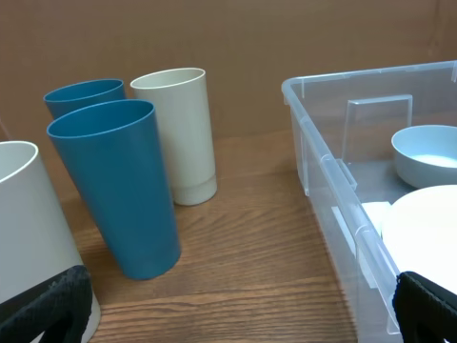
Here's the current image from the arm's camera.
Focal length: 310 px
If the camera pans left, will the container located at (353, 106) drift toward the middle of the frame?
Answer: No.
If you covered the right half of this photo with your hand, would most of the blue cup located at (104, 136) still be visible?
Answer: Yes.
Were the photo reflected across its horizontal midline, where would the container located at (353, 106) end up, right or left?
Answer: Right.
